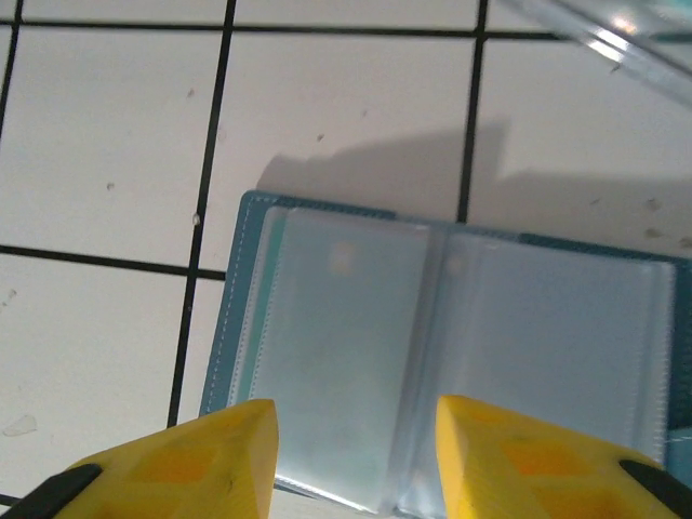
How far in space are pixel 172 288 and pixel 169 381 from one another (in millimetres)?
36

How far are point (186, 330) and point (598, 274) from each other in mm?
151

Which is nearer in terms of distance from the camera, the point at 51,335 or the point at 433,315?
the point at 433,315

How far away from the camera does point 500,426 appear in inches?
2.92

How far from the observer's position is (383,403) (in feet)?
0.479

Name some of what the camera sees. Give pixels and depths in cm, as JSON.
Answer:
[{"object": "card holder", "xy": [454, 324], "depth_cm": 15.0}, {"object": "desk", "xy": [108, 141], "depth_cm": 17.7}]

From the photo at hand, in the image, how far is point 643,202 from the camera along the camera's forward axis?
0.144 metres

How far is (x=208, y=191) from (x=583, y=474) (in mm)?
151

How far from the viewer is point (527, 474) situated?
7.1 cm

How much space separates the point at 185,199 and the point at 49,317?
0.076 meters

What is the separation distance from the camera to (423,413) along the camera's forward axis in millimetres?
147

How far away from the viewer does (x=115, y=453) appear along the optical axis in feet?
0.223

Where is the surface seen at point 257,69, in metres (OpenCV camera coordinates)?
(-0.035, -0.077, 0.169)

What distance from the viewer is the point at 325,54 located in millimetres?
165

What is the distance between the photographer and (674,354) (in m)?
0.138

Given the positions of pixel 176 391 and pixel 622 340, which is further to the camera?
pixel 176 391

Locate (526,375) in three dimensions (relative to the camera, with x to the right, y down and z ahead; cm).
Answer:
(6.2, 3.8, 14.5)
